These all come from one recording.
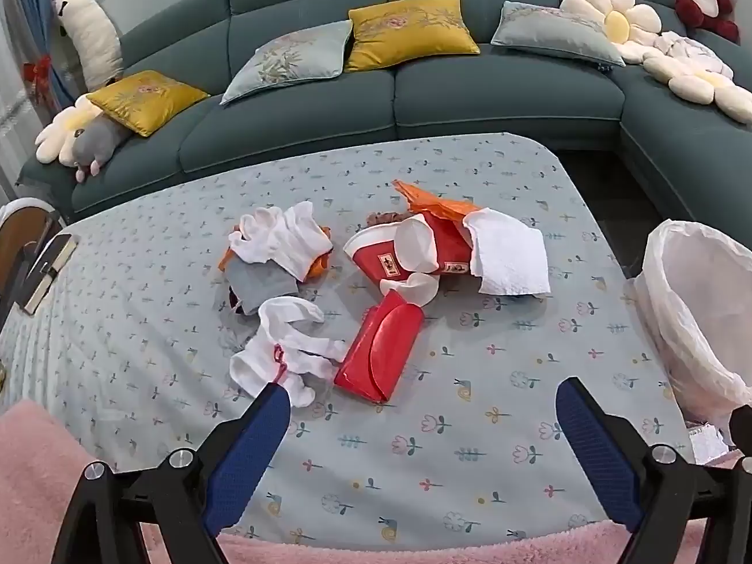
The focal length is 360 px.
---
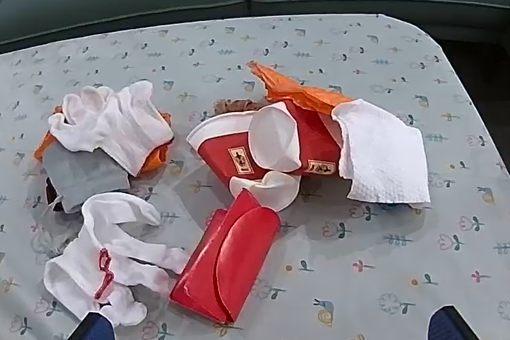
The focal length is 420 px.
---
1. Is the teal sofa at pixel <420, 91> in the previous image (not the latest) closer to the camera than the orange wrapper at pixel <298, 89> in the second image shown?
No.
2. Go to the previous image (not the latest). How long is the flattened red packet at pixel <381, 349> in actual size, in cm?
9.2 centimeters.
